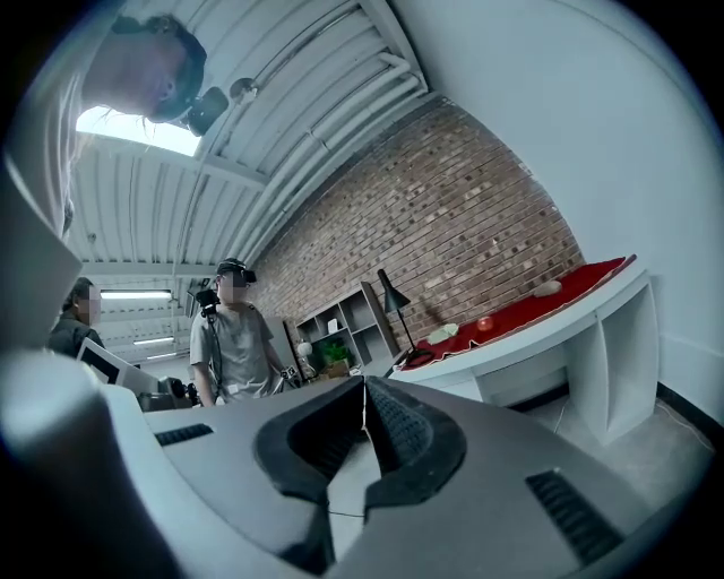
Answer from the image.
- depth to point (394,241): 1.3m
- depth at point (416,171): 1.1m
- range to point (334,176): 1.5m
